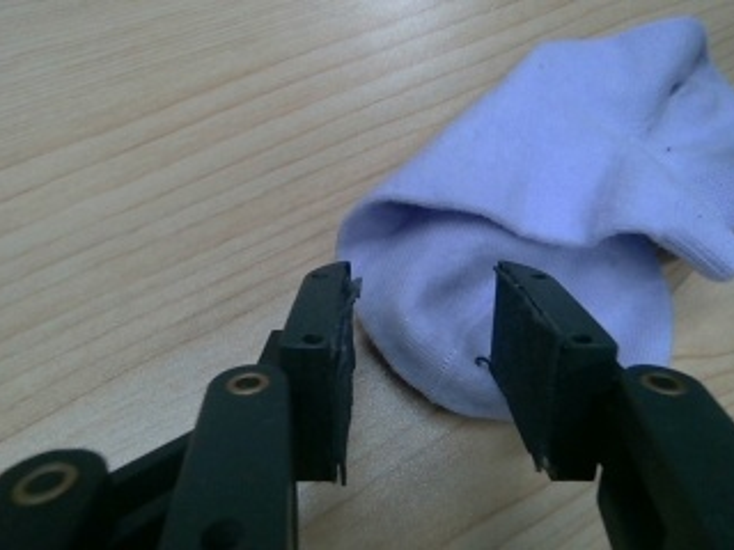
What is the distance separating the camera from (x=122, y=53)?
0.163 m

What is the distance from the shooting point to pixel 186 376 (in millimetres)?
116

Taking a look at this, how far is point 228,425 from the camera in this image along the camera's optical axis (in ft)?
0.199

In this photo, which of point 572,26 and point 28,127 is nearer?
point 28,127

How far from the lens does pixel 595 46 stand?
0.496 ft

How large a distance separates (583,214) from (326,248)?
6.4 cm

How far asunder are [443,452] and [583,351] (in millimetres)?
52

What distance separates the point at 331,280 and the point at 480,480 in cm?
5.6

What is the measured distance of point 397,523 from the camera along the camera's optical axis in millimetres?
103

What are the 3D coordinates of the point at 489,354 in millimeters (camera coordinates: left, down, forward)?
(-25, 16, 102)

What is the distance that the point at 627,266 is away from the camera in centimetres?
11.9

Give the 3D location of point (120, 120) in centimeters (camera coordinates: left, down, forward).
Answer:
(7.4, -4.7, 15.0)

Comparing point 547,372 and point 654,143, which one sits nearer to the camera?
point 547,372

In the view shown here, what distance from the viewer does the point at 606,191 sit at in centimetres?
12.2

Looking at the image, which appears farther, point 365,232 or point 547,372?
point 365,232

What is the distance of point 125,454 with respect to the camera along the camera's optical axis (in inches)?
4.28

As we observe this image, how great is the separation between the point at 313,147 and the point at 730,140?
0.120m

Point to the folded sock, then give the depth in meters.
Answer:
[574,195], 0.123 meters
